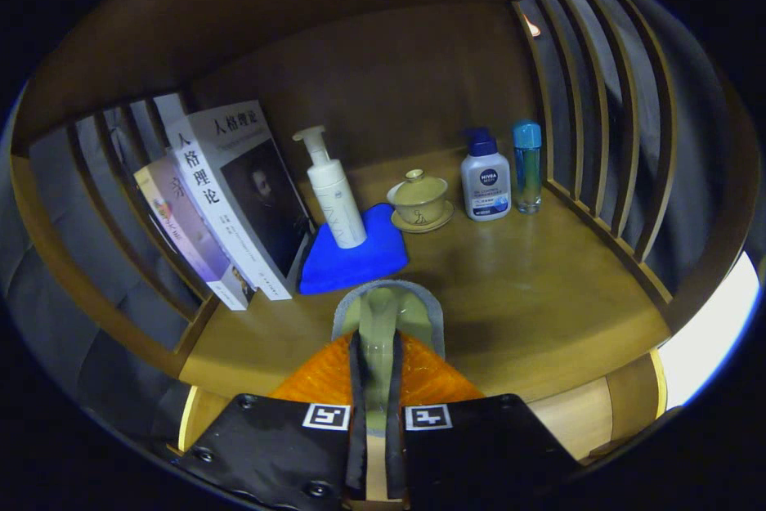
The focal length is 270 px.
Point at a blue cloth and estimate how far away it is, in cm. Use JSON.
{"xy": [338, 268], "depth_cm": 30.4}
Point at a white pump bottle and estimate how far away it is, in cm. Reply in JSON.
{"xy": [327, 174], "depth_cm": 29.4}
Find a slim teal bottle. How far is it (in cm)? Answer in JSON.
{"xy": [526, 129], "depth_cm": 25.5}
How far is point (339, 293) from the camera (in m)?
0.29
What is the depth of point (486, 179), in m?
0.30
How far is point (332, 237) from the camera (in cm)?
36.6
